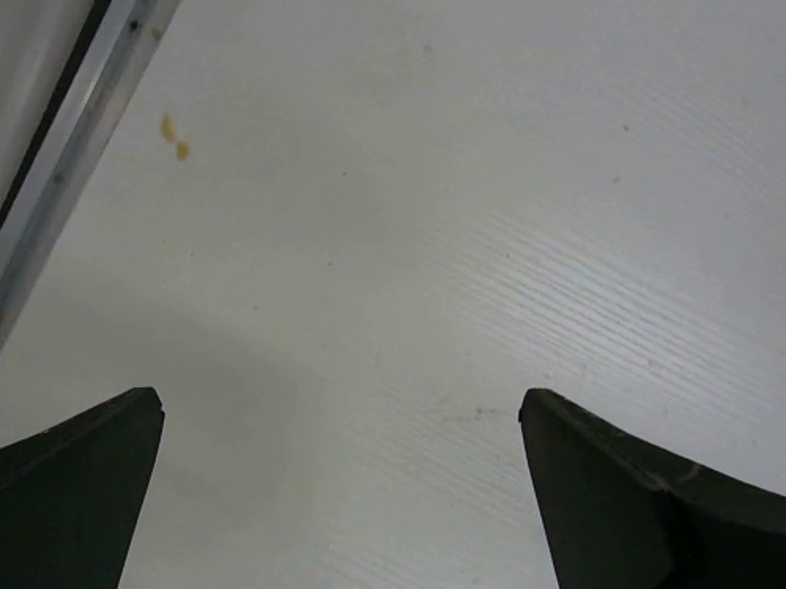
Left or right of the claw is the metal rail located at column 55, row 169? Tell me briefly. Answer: Hmm, left.
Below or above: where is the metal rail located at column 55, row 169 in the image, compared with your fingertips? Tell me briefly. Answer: The metal rail located at column 55, row 169 appears above the fingertips in the image.
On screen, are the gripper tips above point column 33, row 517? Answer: Yes.
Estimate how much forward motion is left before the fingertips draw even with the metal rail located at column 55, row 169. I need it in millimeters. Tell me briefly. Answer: I'd say 140 mm.
